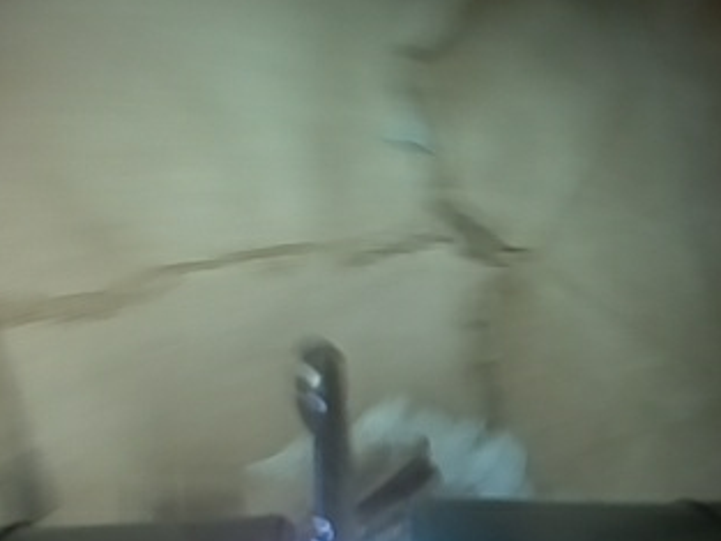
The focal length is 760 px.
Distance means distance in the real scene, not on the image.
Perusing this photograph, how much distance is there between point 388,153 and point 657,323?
0.074 m

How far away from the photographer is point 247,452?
15.0 centimetres

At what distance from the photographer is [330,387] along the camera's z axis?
0.508 feet

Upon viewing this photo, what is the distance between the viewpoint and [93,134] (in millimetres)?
146

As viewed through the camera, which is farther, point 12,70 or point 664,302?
point 664,302

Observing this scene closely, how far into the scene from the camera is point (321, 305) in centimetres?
15.6

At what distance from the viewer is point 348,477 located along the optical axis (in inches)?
6.02

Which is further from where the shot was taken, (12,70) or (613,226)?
(613,226)

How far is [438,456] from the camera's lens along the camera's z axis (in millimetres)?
158

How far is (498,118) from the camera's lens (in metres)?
0.171

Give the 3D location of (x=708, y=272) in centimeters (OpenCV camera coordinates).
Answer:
(8.2, 0.0, 18.0)

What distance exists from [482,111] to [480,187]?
1.7 cm

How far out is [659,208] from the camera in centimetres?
17.9

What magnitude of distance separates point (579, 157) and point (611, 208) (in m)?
0.014

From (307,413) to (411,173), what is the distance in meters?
0.055

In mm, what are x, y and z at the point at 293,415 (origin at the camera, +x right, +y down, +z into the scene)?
(-13, 29, 153)

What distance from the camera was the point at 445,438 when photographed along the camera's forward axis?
0.159 m

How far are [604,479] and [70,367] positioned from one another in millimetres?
117

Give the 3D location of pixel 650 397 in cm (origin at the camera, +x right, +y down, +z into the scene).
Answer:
(6.6, 2.9, 17.4)
